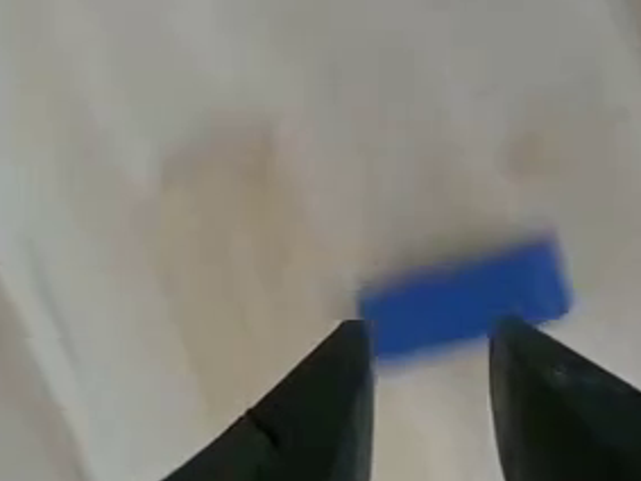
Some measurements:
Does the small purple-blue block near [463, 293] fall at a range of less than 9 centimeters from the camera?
No
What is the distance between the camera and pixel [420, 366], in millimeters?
Maybe 184 millimeters.
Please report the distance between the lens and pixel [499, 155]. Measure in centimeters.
The depth is 17.3 centimeters.
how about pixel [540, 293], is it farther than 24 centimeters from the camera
No
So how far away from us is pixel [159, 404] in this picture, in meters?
I'd estimate 0.203 meters.
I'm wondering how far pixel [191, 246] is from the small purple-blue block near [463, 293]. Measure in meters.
Around 0.071 meters.
